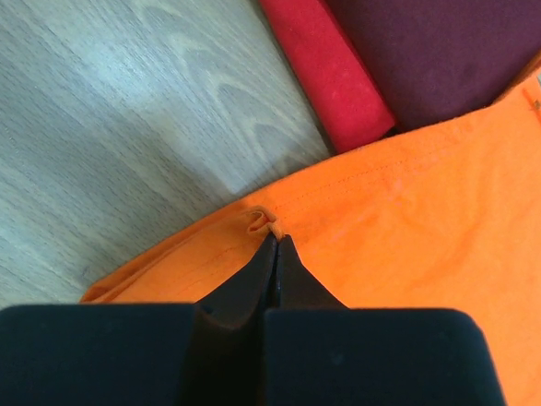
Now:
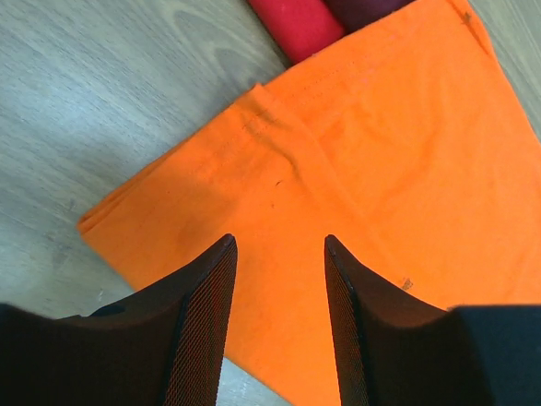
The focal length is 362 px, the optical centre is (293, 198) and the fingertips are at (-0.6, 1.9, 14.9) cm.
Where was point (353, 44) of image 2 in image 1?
[404, 144]
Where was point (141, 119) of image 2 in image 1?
[167, 191]
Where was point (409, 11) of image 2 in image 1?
[472, 117]
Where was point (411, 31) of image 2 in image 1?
[470, 135]
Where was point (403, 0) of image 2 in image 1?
[467, 105]
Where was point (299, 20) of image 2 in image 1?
[349, 108]
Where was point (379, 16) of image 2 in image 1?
[437, 118]
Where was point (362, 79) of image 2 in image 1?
[408, 178]
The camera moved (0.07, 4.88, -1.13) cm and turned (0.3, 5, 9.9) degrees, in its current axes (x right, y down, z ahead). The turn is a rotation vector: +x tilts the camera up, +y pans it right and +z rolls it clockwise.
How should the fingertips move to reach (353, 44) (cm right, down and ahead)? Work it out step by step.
In image 1: (404, 144)
Lens distortion: small
Without the rotation = (404, 144) rotated by (-0.3, -5, -9.9) degrees = (360, 132)
Shift in y = 132 − 44 = 88 px
Pixels from centre = 132 − 198 = -66 px
Depth = (focal length × move down − pixels from centre × move ahead) ÷ shift = (362 × 4.88 − (-66) × (-1.13)) ÷ 88 = (1766.56 − 74.58) ÷ 88 = 1691.98 ÷ 88 = 19.2 cm
Right of the camera = (x − centre x) × depth ÷ focal length = (353 − 293) × 19.2 ÷ 362 = 3.2 cm
Down from the camera = (y − centre y) × depth ÷ focal length = (44 − 198) × 19.2 ÷ 362 = -8.2 cm
From the fingertips = (right, down, depth) − fingertips = (3.2, -8.2, 19.2) − (-0.6, 1.9, 14.9) = (3.8, -10.1, 4.3) cm
Between the fingers? no
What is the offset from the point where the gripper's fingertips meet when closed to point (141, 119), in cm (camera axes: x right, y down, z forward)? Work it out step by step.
In image 1: (167, 191)
Lens distortion: small
Without the rotation = (167, 191) rotated by (-0.3, -5, -9.9) degrees = (131, 218)
Shift in y = 218 − 119 = 99 px
Pixels from centre = 218 − 198 = 20 px
Depth = (focal length × move down − pixels from centre × move ahead) ÷ shift = (362 × 4.88 − 20 × (-1.13)) ÷ 99 = (1766.56 − (-22.6)) ÷ 99 = 1789.16 ÷ 99 = 18.1 cm
Right of the camera = (x − centre x) × depth ÷ focal length = (141 − 293) × 18.1 ÷ 362 = -7.6 cm
Down from the camera = (y − centre y) × depth ÷ focal length = (119 − 198) × 18.1 ÷ 362 = -4.0 cm
From the fingertips = (right, down, depth) − fingertips = (-7.6, -4.0, 18.1) − (-0.6, 1.9, 14.9) = (-7.0, -5.9, 3.2) cm
Between the fingers? no
